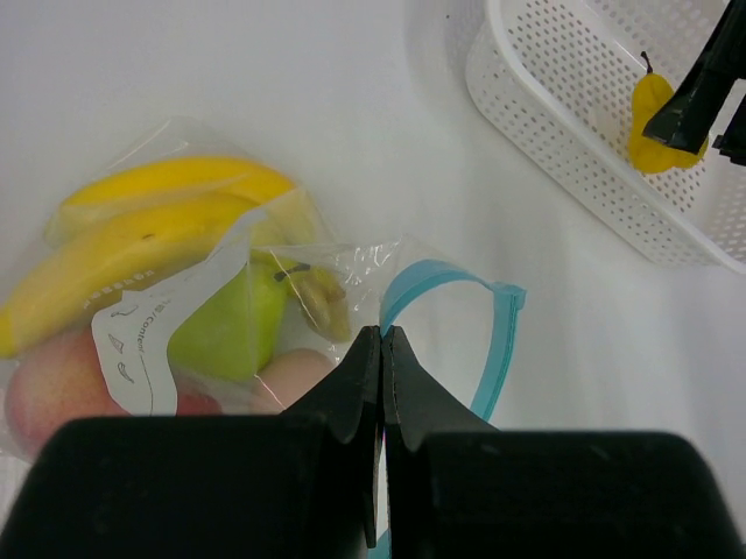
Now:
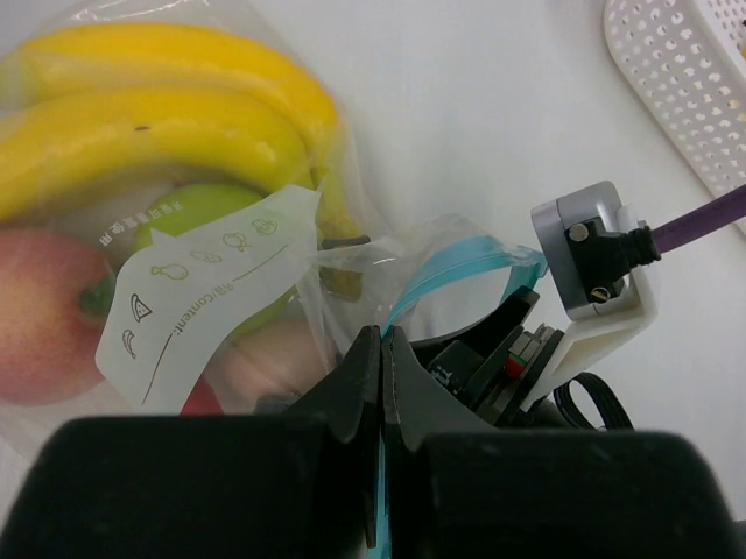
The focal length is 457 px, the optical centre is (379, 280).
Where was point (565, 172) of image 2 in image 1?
[449, 216]
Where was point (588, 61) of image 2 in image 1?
[457, 116]
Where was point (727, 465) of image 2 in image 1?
hidden
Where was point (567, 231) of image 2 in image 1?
moved
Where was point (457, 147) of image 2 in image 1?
[346, 212]
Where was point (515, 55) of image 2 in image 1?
[389, 124]
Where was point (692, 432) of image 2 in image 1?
[603, 423]
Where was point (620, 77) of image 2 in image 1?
[490, 124]
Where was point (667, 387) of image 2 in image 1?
[572, 387]
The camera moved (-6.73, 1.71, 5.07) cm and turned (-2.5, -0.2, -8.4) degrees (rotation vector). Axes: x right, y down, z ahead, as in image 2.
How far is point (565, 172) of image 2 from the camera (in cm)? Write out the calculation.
Match in image 1: (449, 216)
Lens distortion: small
With the camera's turn undone = (449, 216) rotated by (2.5, 0.2, 8.4) degrees = (461, 207)
Shift in x = 461 − 565 = -104 px
Pixels from centre = 461 − 379 = 82 px
Depth = (focal length × move right − pixels from centre × move ahead) ÷ shift = (457 × (-6.73) − 82 × 5.07) ÷ (-104) = (-3075.61 − 415.74) ÷ (-104) = -3491.35 ÷ (-104) = 33.6 cm
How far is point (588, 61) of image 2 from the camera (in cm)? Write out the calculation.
Match in image 1: (457, 116)
Lens distortion: small
With the camera's turn undone = (457, 116) rotated by (2.5, 0.2, 8.4) degrees = (485, 107)
Shift in x = 485 − 588 = -103 px
Pixels from centre = 485 − 379 = 106 px
Depth = (focal length × move right − pixels from centre × move ahead) ÷ shift = (457 × (-6.73) − 106 × 5.07) ÷ (-103) = (-3075.61 − 537.42) ÷ (-103) = -3613.03 ÷ (-103) = 35.1 cm
